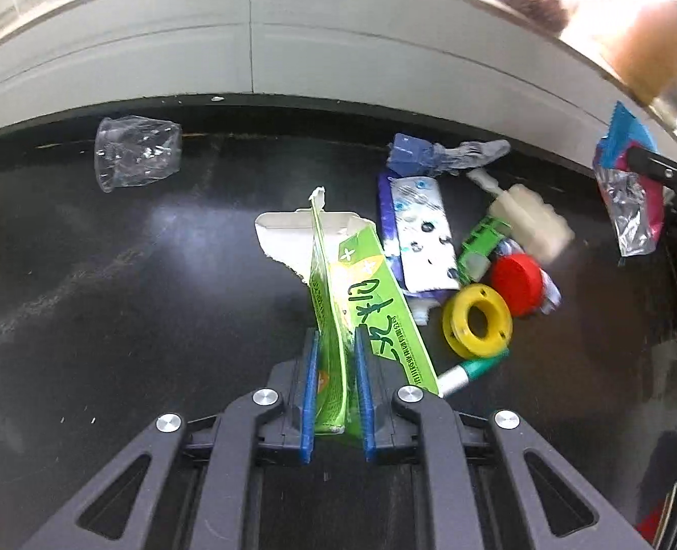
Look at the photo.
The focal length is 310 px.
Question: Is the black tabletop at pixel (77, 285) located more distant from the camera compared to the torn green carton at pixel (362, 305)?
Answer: yes

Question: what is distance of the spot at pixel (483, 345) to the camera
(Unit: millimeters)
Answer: roughly 213 mm

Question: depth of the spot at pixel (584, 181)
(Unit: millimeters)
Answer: roughly 303 mm

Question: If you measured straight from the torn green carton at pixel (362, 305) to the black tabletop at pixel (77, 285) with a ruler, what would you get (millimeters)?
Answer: roughly 239 mm

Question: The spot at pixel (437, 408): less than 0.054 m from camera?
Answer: no

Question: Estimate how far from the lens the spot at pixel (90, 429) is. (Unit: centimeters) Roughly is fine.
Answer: roughly 16 cm

